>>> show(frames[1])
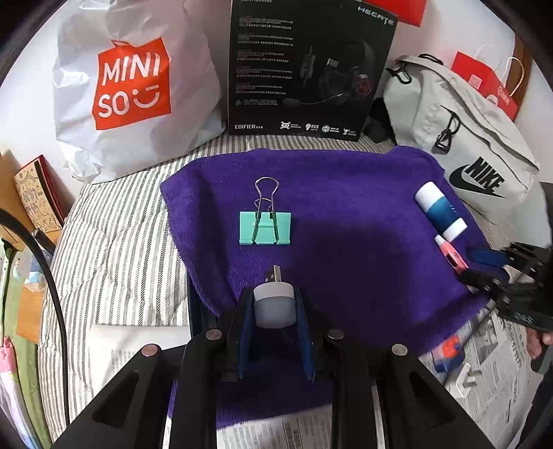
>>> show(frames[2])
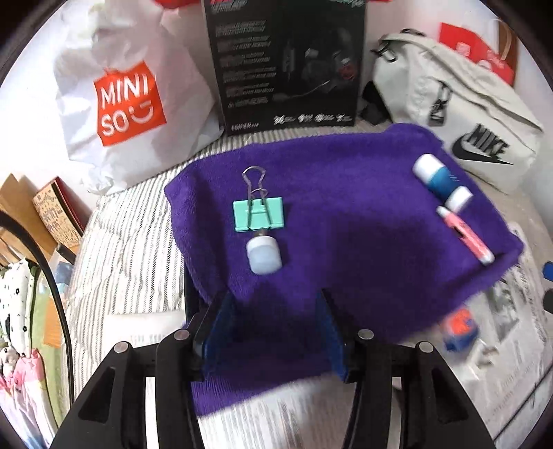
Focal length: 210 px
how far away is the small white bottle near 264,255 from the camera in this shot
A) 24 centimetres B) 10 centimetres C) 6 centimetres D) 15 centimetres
D
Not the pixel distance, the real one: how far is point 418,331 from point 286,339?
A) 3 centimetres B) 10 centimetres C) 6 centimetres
B
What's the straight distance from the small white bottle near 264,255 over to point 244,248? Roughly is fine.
3 centimetres
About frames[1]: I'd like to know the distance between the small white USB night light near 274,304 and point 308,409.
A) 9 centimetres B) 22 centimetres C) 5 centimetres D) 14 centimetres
A
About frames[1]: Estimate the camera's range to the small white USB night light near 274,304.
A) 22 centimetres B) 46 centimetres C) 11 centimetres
C
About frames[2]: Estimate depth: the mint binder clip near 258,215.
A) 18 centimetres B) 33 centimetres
A
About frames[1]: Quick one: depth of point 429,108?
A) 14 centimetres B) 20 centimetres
B
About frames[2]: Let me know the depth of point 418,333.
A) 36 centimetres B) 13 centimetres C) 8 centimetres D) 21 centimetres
B
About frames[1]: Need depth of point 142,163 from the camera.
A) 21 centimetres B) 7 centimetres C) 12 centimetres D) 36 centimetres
A
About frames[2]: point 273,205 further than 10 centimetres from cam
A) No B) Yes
B
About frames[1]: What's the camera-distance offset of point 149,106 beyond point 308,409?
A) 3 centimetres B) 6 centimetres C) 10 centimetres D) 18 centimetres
A
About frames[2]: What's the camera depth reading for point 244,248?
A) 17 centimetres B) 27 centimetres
A
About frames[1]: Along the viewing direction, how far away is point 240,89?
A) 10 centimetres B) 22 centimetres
B
